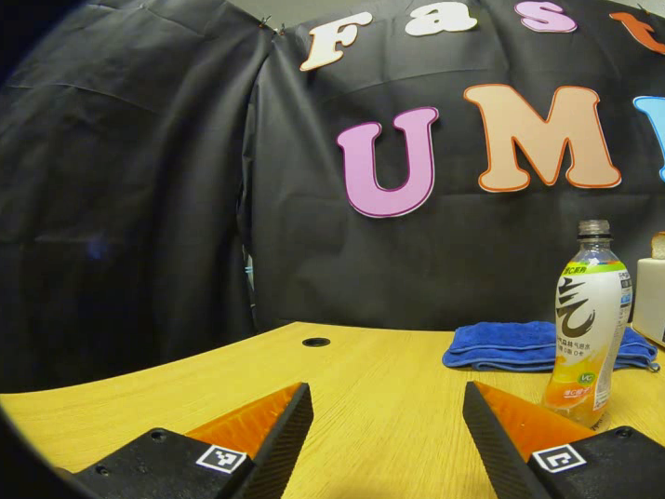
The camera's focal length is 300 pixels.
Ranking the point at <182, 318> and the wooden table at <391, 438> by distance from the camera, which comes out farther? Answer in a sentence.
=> The point at <182, 318>, it's more distant.
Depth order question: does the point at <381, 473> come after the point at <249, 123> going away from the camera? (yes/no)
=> no
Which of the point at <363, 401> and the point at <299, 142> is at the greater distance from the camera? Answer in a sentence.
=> It would be the point at <299, 142>.
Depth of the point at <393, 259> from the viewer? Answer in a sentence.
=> The depth is 761 millimeters.
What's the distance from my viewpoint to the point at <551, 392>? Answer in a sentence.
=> The point at <551, 392> sits about 174 millimeters away.
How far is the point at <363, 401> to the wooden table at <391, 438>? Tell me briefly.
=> Estimated: 91 millimeters.
